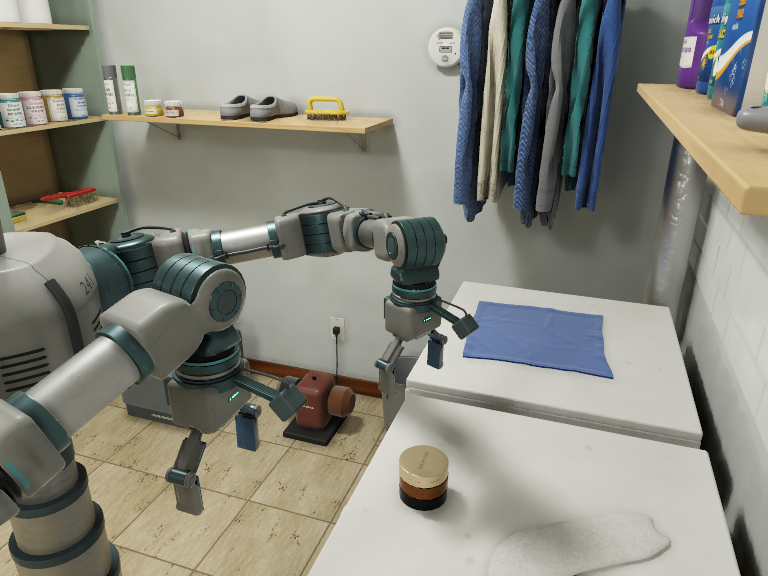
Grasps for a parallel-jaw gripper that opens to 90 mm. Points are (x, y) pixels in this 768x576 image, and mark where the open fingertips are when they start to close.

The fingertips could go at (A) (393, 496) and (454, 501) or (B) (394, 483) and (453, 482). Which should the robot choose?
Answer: B

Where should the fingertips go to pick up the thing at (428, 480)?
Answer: [[394, 474], [452, 478]]

